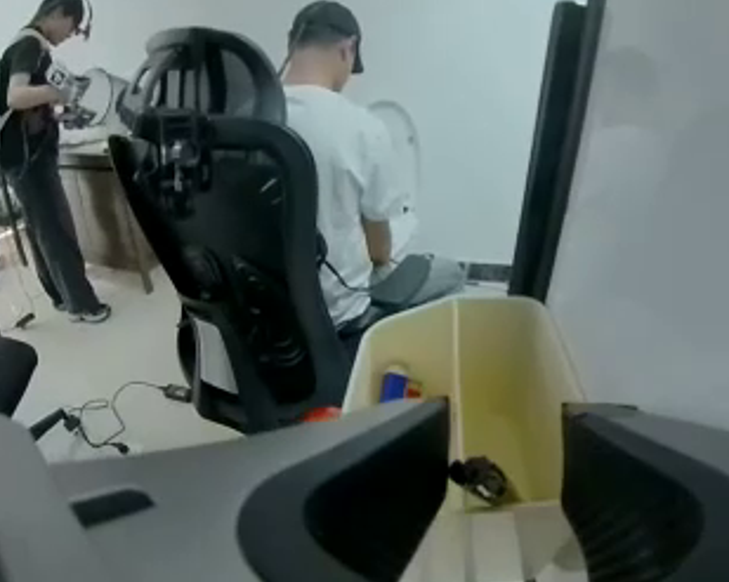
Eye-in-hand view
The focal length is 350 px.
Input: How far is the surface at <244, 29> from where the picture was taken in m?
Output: 1.67 m.
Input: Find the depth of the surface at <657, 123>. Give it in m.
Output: 0.08 m.
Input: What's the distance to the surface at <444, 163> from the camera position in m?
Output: 1.79 m.
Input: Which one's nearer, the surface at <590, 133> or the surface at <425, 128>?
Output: The surface at <590, 133>.
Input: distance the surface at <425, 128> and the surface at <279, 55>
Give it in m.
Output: 0.87 m.
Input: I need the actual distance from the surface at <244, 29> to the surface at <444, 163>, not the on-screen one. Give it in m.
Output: 1.31 m.
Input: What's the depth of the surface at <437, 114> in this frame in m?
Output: 1.67 m.
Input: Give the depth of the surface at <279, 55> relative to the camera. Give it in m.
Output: 1.70 m.
